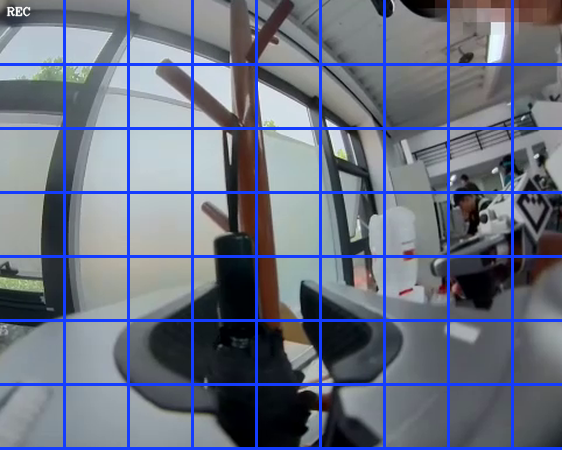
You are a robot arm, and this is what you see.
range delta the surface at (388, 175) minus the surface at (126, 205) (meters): 1.445
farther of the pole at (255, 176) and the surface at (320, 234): surface at (320, 234)
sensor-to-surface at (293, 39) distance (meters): 0.895
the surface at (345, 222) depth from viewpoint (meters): 1.486
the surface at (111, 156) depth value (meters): 0.483
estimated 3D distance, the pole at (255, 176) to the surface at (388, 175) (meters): 2.344
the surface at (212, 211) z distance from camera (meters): 0.199
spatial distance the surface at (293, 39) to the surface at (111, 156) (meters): 1.459
